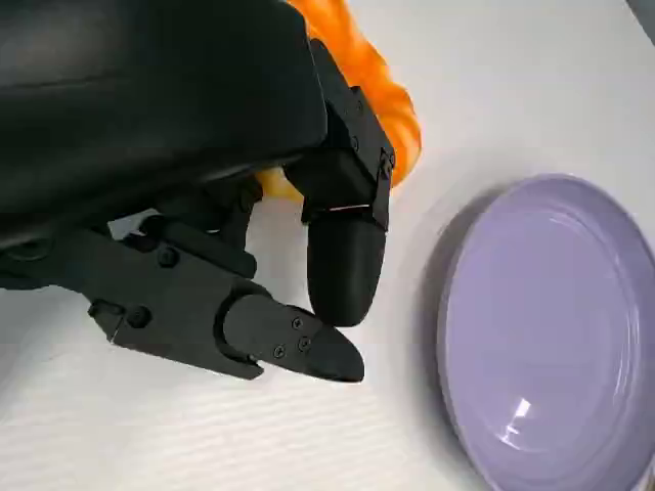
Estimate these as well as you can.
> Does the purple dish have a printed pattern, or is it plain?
The visible part of the dish is plain purple with a glossy finish.
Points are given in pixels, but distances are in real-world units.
> what is distance between the spot at <426, 285> and the spot at <629, 400>
Reply in plain English.
It's about 18.1 cm.
> Give the 3D distance separating the plate at <553, 327> and the spot at <491, 271>. Reply in plain English.
I'd say 6.3 cm.
> What depth would a depth sensor at the camera report for the spot at <491, 271>? Reply in plain English.
The camera is 24.0 cm from the spot at <491, 271>.
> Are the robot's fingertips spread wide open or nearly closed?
Nearly closed
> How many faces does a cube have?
Six
> the depth at the plate at <553, 327>? Reply in plain English.
Somewhere near 25.8 cm.
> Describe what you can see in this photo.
A black robotic hand with jointed fingers reaches in from the left over a white surface. A shallow oval purple dish sits on the right, partly cut off by the edge of the photo. Something bright orange is partly hidden behind the hand at the top.
